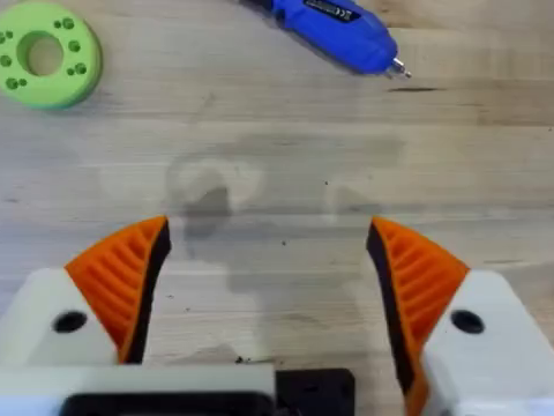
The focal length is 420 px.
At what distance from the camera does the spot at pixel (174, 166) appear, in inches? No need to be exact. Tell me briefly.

In this image, the depth of the spot at pixel (174, 166) is roughly 15 in.

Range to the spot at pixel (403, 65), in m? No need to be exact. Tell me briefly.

The distance between the lens and the spot at pixel (403, 65) is 0.41 m.

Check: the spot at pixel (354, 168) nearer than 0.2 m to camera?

no

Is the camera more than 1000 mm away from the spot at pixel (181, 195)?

no

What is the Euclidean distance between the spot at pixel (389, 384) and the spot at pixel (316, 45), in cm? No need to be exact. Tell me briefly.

distance from the spot at pixel (389, 384) to the spot at pixel (316, 45) is roughly 35 cm

